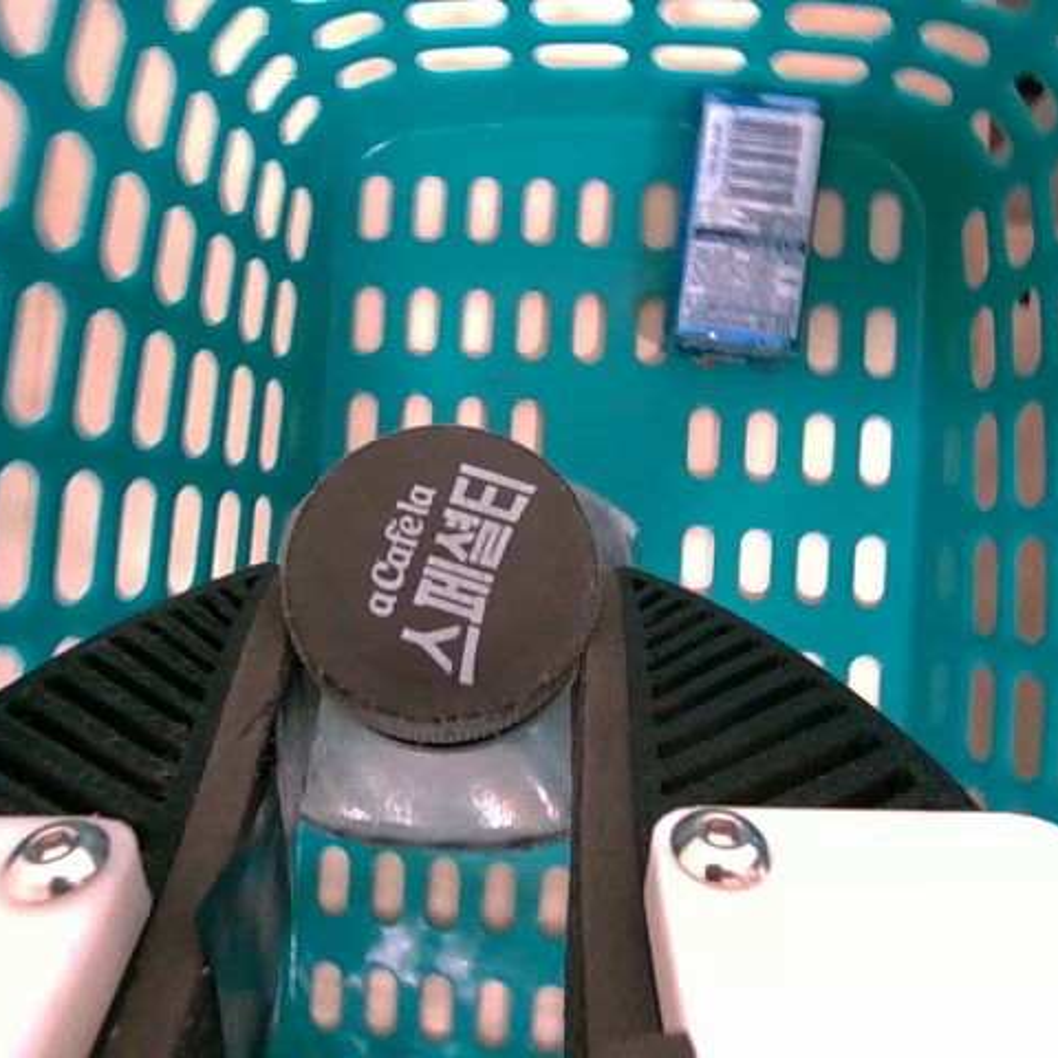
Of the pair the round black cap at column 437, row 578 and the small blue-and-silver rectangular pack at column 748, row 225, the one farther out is the small blue-and-silver rectangular pack.
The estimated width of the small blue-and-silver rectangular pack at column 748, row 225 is 36 millimetres.
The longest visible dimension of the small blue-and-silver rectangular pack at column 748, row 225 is 77 millimetres.
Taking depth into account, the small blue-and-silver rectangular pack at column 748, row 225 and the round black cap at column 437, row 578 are 188 millimetres apart.
